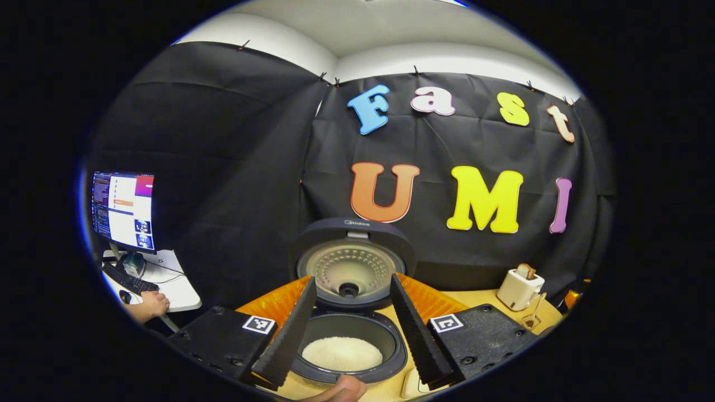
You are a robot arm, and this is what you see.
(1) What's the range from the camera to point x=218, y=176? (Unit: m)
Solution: 0.609 m.
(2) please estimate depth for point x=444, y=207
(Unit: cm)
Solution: 62.2 cm.
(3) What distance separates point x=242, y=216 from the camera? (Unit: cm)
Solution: 70.8 cm.
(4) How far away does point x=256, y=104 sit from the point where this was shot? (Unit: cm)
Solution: 62.5 cm.
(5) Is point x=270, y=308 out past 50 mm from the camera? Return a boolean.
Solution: True
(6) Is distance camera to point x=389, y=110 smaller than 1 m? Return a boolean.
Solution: True
